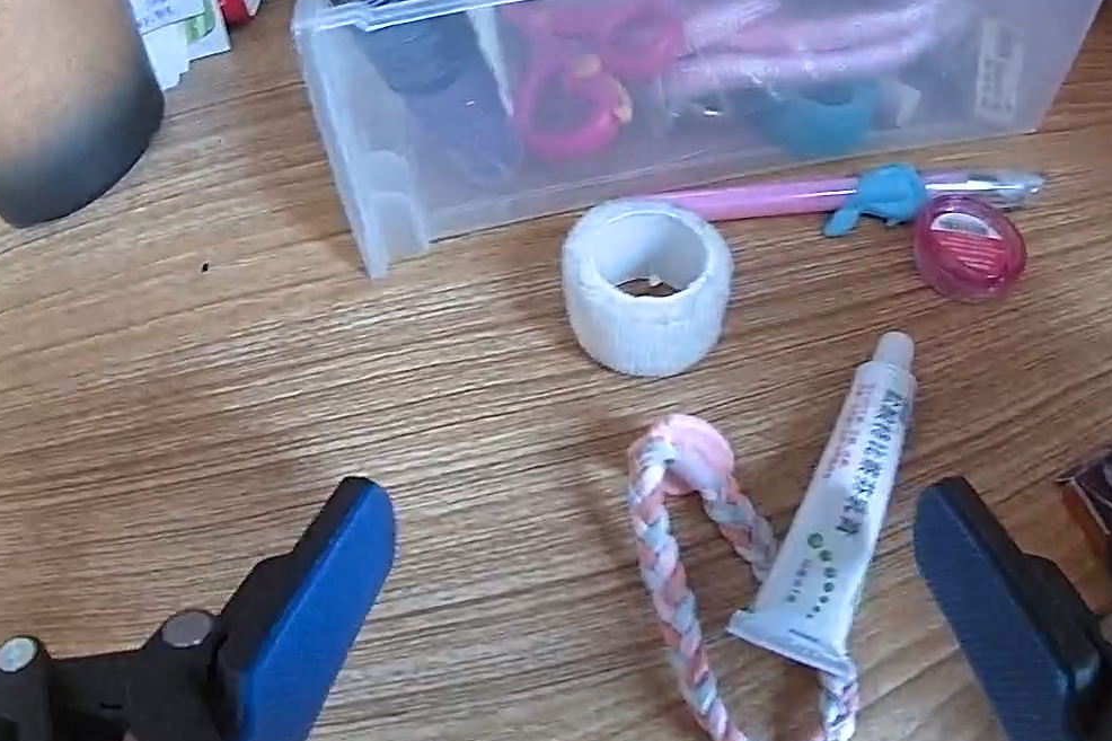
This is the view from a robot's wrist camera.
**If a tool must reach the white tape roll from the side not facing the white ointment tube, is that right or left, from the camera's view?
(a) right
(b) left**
(b) left

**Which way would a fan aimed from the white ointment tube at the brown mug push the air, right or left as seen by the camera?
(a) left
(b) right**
(a) left

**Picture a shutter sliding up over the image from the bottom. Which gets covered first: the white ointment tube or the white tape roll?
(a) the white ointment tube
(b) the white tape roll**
(a) the white ointment tube

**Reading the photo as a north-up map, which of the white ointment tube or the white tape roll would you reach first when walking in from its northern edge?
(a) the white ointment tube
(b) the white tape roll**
(b) the white tape roll

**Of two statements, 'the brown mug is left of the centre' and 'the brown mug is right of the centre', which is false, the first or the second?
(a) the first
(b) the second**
(b) the second

